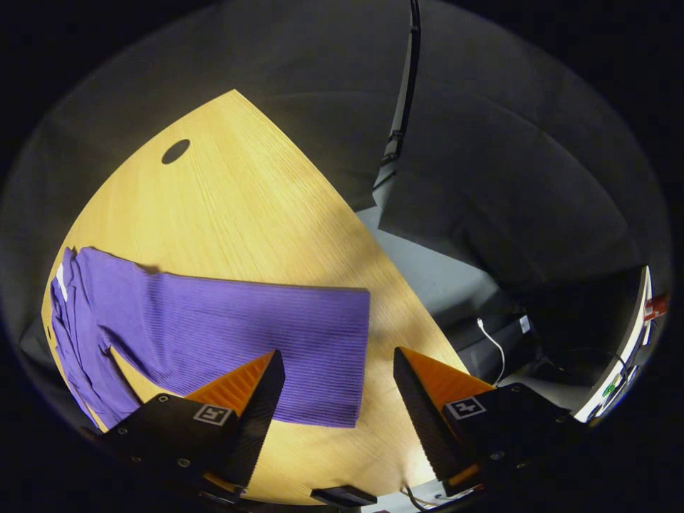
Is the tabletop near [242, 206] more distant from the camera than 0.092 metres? Yes
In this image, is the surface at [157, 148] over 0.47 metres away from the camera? No
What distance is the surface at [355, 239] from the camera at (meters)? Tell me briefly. Maybe 0.183 metres.
